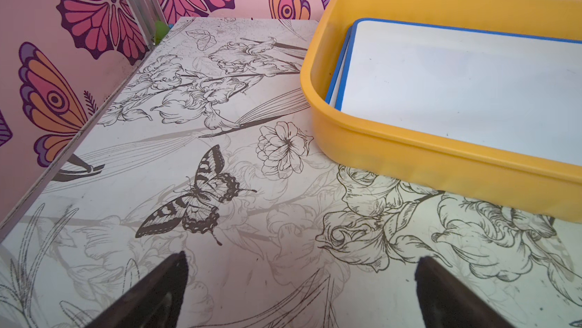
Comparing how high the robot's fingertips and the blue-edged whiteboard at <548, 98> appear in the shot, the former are lower.
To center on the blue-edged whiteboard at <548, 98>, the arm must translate right.
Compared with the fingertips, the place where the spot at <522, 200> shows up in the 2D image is higher.
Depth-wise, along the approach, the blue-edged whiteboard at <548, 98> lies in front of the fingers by 0.15 m.
